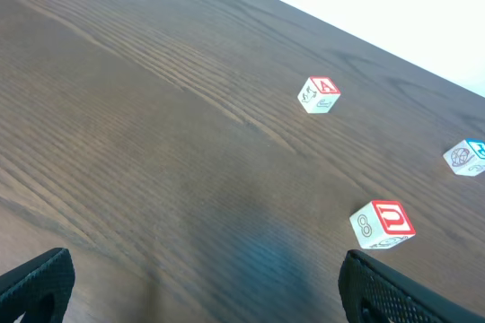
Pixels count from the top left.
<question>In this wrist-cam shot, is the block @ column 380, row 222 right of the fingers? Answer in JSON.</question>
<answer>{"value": true}</answer>
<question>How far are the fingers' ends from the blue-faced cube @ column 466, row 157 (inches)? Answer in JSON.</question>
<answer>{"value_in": 14.9}</answer>
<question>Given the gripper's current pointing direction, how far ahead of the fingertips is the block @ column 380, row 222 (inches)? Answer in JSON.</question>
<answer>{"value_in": 4.5}</answer>
